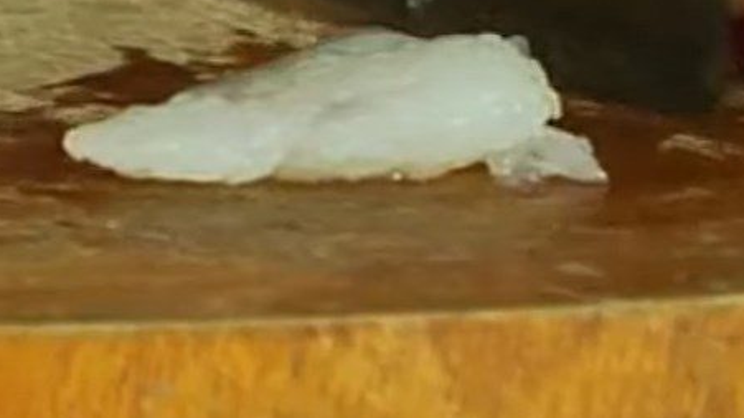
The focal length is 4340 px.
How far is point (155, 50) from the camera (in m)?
0.418
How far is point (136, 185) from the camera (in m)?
0.377
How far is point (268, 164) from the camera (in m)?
0.379
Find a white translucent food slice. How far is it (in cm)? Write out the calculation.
Position in the image: (345, 114)
Opposite edges: (63, 144), (558, 99)
Apparent size = √((558 − 63)² + (144 − 99)²) = 497 px
True size ≈ 4.4 cm
Distance = focal length × true size ÷ apparent size = 4340 × 4.4 ÷ 497 = 38.4 cm
